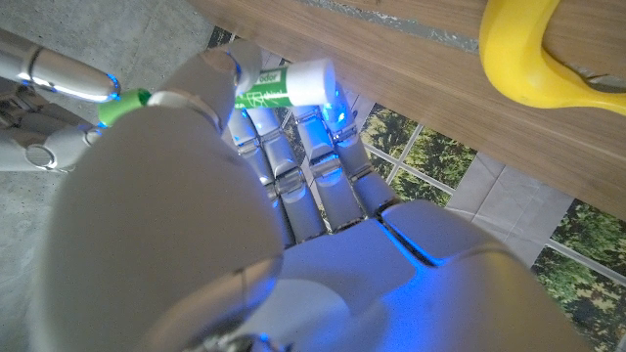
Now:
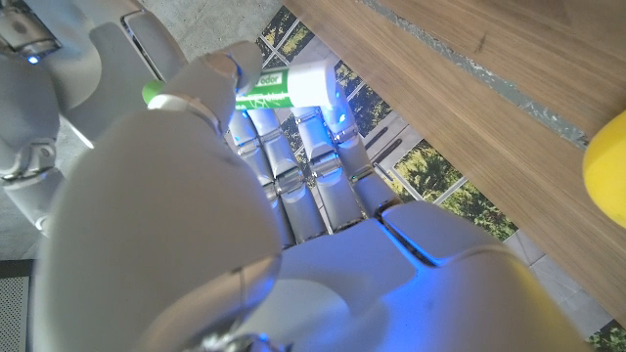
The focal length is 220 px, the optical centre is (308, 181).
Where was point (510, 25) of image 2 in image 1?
out of view
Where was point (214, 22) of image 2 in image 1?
[152, 61]
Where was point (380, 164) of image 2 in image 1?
hidden
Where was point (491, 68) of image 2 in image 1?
[394, 13]
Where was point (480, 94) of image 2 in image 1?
[397, 40]
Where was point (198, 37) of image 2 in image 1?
[140, 81]
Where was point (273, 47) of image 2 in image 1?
hidden
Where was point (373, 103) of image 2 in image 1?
hidden
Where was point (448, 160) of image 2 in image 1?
[402, 114]
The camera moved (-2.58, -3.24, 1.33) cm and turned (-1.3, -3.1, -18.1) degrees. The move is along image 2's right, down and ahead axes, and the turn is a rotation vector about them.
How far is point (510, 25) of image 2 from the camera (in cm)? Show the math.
Match in image 1: out of view, so can't triangulate
Depth by eye ≈ 17.6 cm
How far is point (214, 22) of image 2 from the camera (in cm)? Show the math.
Match in image 1: (152, 61)
Lens distortion: small, but non-square pixels can throw off triangulation
Depth by eye ≈ 76.8 cm
